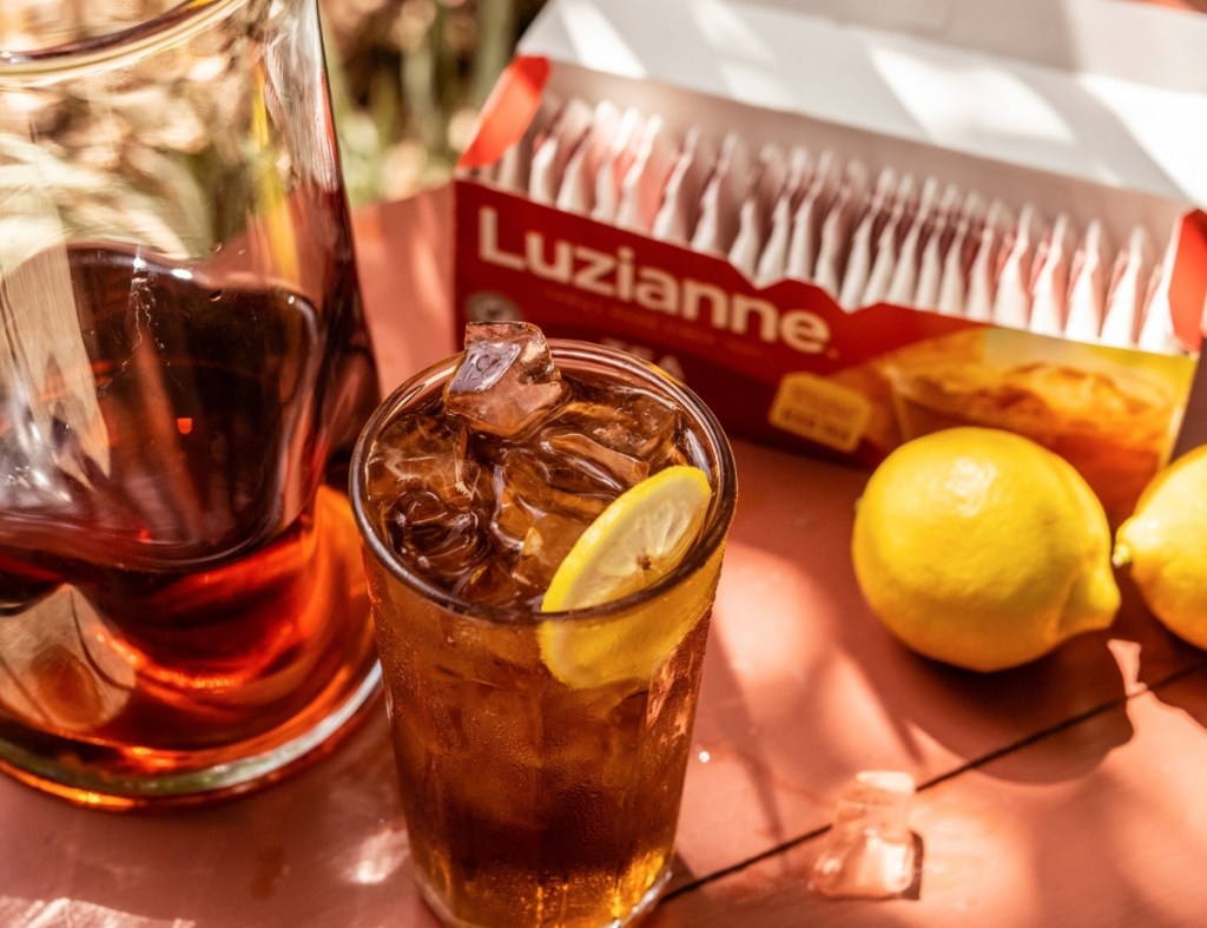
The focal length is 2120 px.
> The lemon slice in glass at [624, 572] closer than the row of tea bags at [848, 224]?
yes
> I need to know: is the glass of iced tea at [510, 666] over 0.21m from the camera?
yes
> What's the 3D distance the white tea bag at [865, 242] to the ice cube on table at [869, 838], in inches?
Estimated: 7.5in.
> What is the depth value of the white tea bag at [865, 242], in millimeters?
Roughly 651mm.
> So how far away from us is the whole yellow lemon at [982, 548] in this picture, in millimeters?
Close to 574mm.
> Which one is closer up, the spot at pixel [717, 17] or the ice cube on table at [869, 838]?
The ice cube on table at [869, 838] is closer to the camera.
